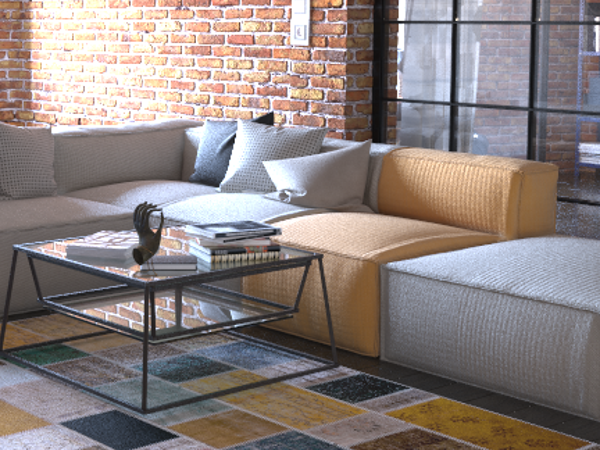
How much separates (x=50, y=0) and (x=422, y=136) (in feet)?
9.73

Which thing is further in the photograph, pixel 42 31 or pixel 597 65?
pixel 42 31

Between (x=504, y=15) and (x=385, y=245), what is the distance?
1495mm

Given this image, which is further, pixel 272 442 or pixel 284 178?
pixel 284 178

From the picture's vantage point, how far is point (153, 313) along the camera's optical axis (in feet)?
12.4

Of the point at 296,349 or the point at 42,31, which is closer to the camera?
the point at 296,349

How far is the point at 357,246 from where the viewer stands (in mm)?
4573

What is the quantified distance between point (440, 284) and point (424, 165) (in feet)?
3.56

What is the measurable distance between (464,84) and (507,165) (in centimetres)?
84

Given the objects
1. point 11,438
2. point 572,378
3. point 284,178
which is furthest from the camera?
point 284,178

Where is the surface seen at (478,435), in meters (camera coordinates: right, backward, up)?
(0.50, -3.69, -0.60)

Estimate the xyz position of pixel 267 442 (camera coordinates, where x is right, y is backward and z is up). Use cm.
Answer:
(-10, -355, -61)

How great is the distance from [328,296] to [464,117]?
156 centimetres

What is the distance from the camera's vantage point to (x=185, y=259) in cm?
394

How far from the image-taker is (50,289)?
198 inches

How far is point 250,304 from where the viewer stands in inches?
173

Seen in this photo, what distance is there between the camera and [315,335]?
15.3 ft

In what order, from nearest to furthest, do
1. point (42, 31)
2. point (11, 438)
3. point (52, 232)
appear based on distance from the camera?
point (11, 438), point (52, 232), point (42, 31)

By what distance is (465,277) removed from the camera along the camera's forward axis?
4.21 meters

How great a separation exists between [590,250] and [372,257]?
742 mm

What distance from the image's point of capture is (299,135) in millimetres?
5626

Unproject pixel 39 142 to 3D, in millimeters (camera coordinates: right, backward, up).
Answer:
(-1190, -5550, 374)

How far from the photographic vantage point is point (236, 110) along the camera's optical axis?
21.4ft
